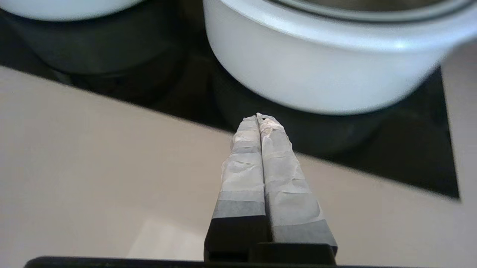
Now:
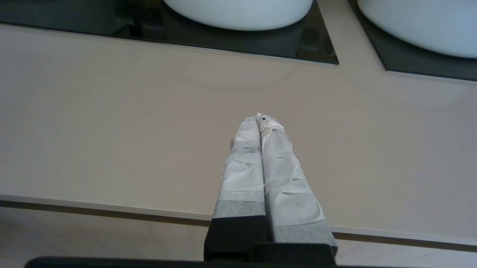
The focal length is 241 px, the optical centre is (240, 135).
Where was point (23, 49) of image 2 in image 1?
[46, 114]
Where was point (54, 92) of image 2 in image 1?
[59, 192]
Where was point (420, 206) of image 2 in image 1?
out of view
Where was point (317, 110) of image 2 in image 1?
out of view
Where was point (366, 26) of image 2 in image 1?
out of view
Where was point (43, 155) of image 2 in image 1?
out of view
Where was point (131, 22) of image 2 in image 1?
[166, 78]
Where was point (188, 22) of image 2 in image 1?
[235, 84]
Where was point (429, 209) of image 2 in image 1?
out of view
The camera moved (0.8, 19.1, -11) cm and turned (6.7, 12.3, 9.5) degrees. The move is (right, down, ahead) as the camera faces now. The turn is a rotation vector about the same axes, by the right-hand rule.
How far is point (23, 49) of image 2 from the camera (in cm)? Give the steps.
In image 1: (46, 114)
Lens distortion: small
With the camera's turn undone = (46, 114) rotated by (-6.7, -12.3, -9.5) degrees = (-59, 186)
Shift in y = 186 − 49 = 137 px
Pixels from centre = 186 − 135 = 51 px
Depth = (focal length × move down − pixels from centre × move ahead) / shift = (241 × 19.1 − 51 × (-11)) / 137 = (4603.1 − (-561)) / 137 = 5164.1 / 137 = 37.7 cm
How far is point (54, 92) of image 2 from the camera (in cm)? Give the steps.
In image 1: (59, 192)
Lens distortion: small
With the camera's turn undone = (59, 192) rotated by (-6.7, -12.3, -9.5) degrees = (-33, 282)
Shift in y = 282 − 92 = 190 px
Pixels from centre = 282 − 135 = 147 px
Depth = (focal length × move down − pixels from centre × move ahead) / shift = (241 × 19.1 − 147 × (-11)) / 190 = (4603.1 − (-1617)) / 190 = 6220.1 / 190 = 32.7 cm
